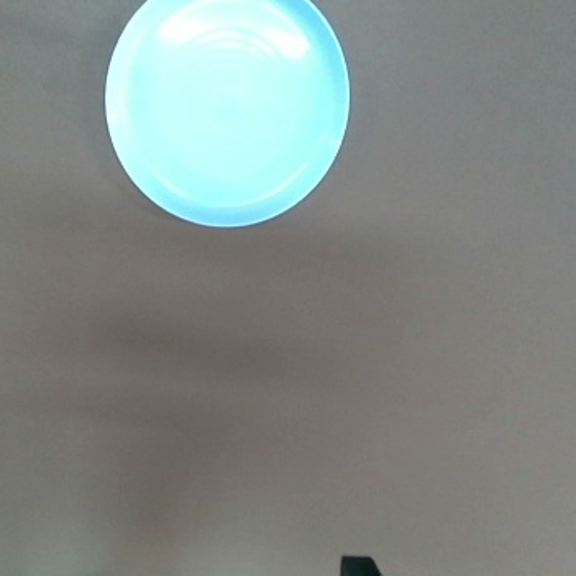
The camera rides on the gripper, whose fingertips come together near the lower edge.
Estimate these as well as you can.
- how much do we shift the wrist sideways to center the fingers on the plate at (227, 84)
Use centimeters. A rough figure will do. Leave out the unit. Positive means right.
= +3
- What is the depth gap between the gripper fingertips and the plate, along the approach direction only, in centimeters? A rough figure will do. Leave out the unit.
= 35
